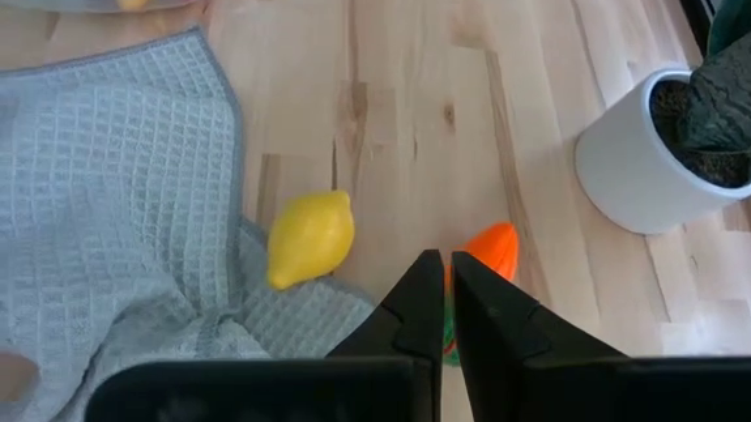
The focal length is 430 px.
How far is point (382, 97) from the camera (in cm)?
30.6
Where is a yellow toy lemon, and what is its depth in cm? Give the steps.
Pixel: (311, 231)
Opposite edges: (268, 245), (355, 233)
Apparent size = √((355 - 268)² + (245 - 233)²) = 88 px
Physical size ≈ 4.5 cm
Depth = focal length · physical size / apparent size = 430 · 4.5 / 88 = 22.0 cm
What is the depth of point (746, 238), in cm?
34.0
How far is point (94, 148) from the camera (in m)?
0.213
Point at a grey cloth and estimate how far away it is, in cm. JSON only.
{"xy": [135, 288], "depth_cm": 17.2}
